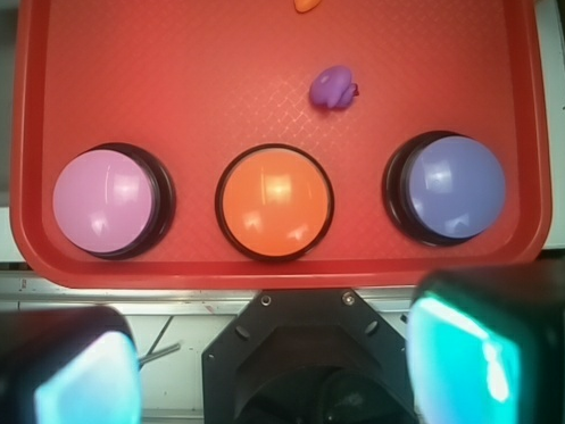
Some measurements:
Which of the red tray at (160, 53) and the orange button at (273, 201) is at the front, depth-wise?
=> The orange button
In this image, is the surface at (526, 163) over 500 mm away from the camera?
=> No
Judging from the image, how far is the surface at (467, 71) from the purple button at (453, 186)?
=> 111 mm
